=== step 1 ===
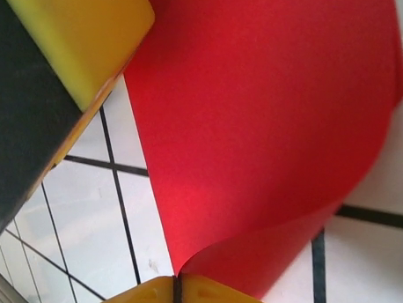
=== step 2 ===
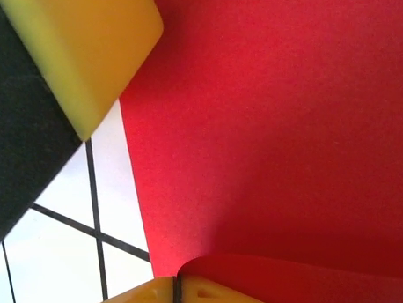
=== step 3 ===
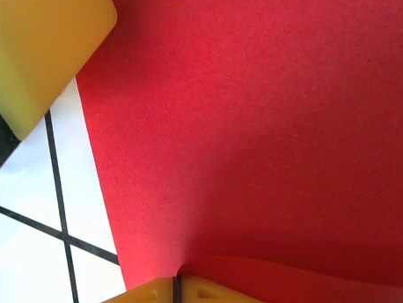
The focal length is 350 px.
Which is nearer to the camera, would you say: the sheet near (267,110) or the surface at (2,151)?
the surface at (2,151)
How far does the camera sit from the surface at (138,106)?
90 mm
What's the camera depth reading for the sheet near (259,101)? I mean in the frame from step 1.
100 mm
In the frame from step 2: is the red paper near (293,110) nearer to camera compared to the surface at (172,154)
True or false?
true
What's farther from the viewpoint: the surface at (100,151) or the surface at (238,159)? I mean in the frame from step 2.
the surface at (100,151)
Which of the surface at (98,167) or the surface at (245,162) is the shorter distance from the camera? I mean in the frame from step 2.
the surface at (245,162)
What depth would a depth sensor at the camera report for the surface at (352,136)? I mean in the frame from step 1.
86 mm
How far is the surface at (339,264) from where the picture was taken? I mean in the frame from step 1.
99 mm
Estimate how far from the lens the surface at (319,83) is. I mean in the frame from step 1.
88 mm
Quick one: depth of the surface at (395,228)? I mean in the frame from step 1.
87 mm
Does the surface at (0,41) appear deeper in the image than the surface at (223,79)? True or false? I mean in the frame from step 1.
false
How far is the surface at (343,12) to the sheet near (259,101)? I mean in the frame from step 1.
30 mm
